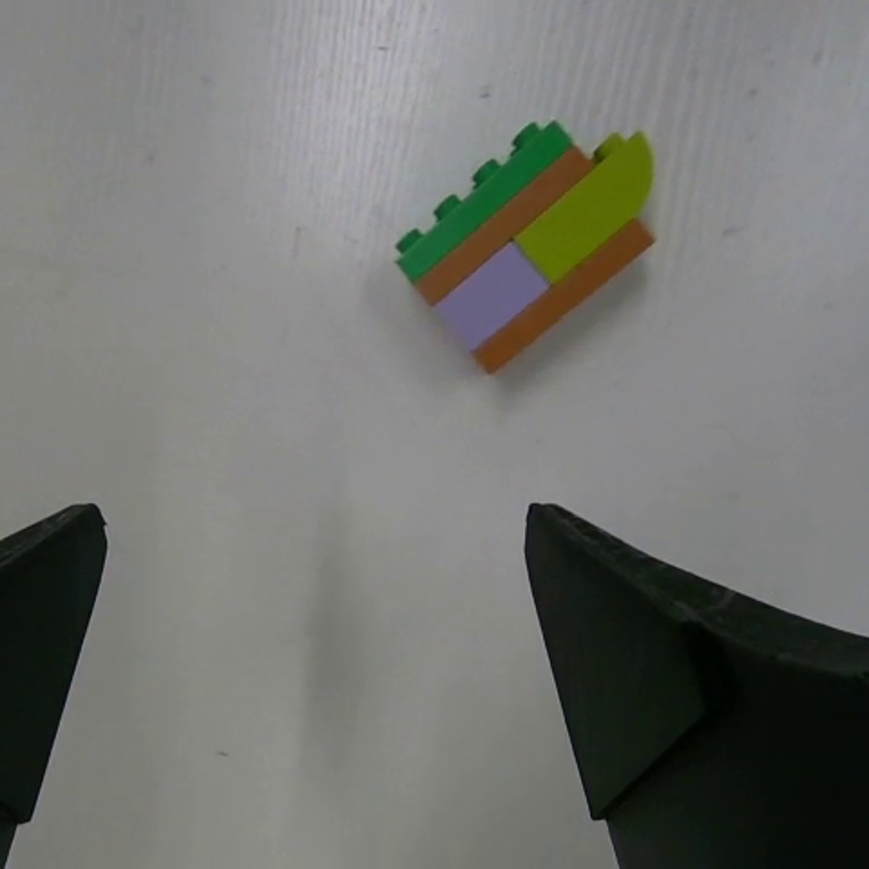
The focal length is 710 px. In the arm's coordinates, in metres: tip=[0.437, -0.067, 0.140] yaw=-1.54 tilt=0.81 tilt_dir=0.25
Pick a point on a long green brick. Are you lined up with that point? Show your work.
Long green brick: at (536, 145)
Where the gripper would land if lowered straight down: (395, 453)
Error right in the image: about 0.048 m
Error up in the image: about 0.099 m
Image right, in the arm's axes = (cos(yaw), sin(yaw)) = (cos(-1.54), sin(-1.54)) = (0.031, -1.000)
Image up, in the arm's axes = (-sin(yaw), cos(yaw)) = (1.000, 0.031)
Move = error right * image right + error up * image up = 0.048 * (0.031, -1.000) + 0.099 * (1.000, 0.031) = (0.100, -0.045) m
New position = tip + move = (0.437, -0.067) + (0.100, -0.045) = (0.537, -0.112) m
Distance to move = sqrt(0.100^2 + (-0.045)^2) = 0.110 m
Lined up (within 0.02 m)? 0.110 >= 0.02, so no
